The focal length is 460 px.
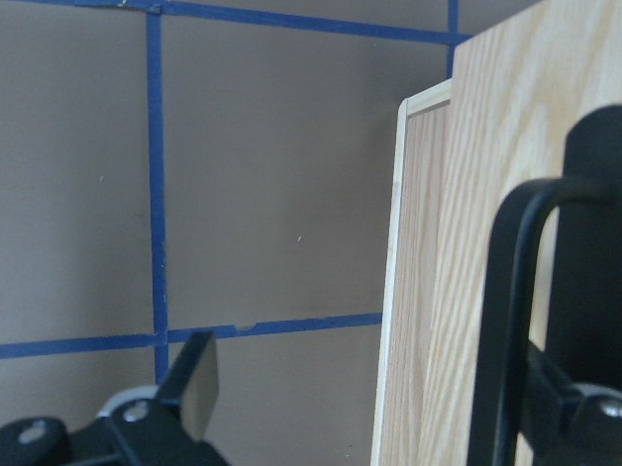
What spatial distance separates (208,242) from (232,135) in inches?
3.25

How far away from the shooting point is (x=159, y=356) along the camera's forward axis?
346mm

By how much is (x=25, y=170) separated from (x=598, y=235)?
0.33 meters

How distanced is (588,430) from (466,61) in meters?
0.19

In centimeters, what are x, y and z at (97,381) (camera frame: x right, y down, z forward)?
(-15.3, 10.7, 33.6)

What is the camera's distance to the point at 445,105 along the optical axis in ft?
1.03

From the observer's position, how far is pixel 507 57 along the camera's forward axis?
202mm

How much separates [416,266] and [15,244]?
27.9 centimetres

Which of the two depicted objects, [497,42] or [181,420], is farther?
[497,42]

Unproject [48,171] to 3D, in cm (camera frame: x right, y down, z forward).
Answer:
(-17.8, -4.2, 31.7)

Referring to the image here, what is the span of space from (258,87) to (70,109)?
0.425ft

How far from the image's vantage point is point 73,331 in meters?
0.33

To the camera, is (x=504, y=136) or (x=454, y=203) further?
(x=454, y=203)

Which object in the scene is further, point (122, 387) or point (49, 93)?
point (122, 387)

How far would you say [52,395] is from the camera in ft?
1.08

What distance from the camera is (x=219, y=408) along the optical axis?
361mm

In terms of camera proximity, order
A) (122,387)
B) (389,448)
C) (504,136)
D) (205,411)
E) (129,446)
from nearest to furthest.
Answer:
1. (129,446)
2. (205,411)
3. (504,136)
4. (122,387)
5. (389,448)

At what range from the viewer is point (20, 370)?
1.058 ft

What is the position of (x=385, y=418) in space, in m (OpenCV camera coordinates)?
(0.061, 0.151, 0.375)

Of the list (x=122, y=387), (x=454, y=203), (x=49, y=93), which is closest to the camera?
(x=454, y=203)

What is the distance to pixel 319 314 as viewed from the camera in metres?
0.38

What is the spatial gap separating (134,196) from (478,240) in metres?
0.24

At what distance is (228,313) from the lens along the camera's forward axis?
357mm
